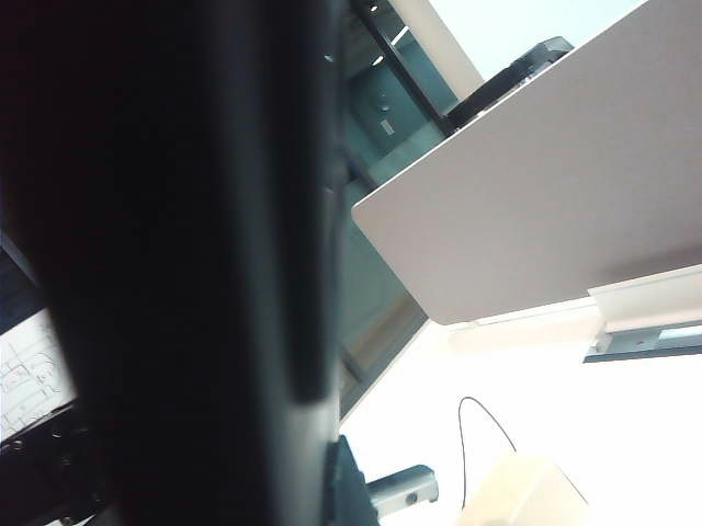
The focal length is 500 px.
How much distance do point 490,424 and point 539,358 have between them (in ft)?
0.44

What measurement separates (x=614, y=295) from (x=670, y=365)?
0.14 meters

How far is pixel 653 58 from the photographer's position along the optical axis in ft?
1.66

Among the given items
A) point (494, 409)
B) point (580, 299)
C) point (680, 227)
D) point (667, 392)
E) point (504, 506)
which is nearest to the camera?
point (504, 506)

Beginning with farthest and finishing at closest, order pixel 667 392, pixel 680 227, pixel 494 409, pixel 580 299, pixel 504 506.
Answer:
1. pixel 580 299
2. pixel 494 409
3. pixel 680 227
4. pixel 667 392
5. pixel 504 506

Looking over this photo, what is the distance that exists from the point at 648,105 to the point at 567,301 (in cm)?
38.1

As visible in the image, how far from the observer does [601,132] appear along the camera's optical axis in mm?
589

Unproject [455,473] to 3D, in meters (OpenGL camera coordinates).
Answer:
(0.127, -0.275, -0.649)

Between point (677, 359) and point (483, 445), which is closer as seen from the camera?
point (677, 359)

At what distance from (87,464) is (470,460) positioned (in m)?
0.51

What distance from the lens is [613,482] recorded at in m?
0.48

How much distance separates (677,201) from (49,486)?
2.155 feet

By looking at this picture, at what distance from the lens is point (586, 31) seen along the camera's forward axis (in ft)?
5.37

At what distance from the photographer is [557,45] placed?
1.14m

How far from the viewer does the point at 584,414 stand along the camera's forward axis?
0.59 meters

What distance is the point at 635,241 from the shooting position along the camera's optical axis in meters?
0.66

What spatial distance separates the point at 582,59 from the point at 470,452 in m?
0.50

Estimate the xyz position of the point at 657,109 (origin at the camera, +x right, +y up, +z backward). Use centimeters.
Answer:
(32.1, 16.3, -53.5)

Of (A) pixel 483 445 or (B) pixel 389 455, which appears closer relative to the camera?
(A) pixel 483 445

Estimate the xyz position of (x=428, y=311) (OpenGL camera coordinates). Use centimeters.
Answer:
(15.3, -10.8, -106.9)

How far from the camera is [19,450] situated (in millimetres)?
273

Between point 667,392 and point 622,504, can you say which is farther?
point 667,392

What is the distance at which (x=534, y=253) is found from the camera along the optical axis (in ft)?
2.55
